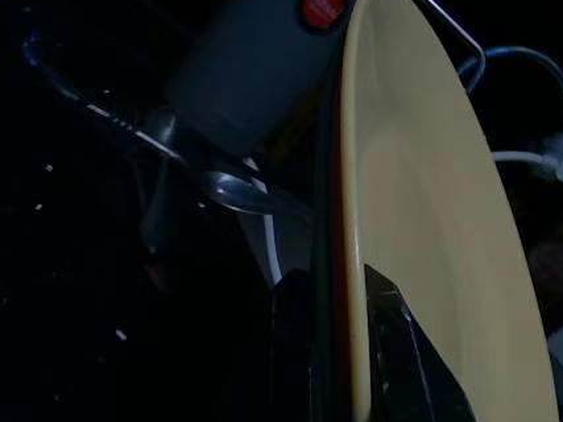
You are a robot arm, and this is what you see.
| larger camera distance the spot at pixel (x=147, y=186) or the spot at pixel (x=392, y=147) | spot at pixel (x=147, y=186) |
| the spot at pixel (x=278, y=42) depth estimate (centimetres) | 48 |
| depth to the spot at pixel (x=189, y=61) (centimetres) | 52 |
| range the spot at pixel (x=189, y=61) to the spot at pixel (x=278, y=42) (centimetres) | 9 |
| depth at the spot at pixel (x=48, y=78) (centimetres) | 37 |
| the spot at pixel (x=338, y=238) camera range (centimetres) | 8 |
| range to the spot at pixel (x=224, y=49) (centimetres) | 49 |
